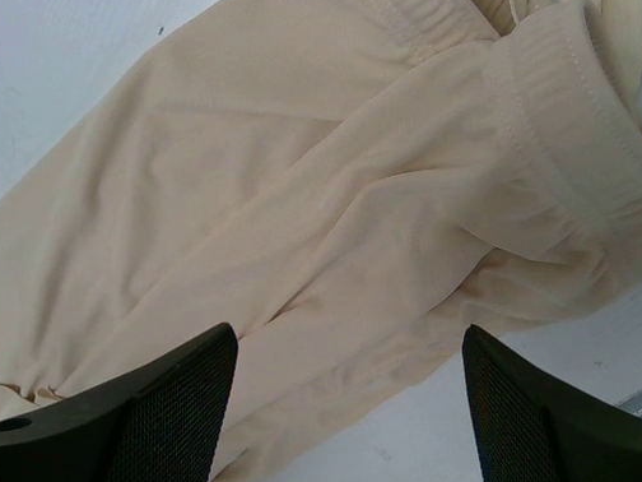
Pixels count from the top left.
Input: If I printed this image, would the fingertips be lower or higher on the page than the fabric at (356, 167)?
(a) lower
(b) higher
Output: (a)
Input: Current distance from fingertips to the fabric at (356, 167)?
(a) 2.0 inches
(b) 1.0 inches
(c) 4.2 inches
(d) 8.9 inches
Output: (c)
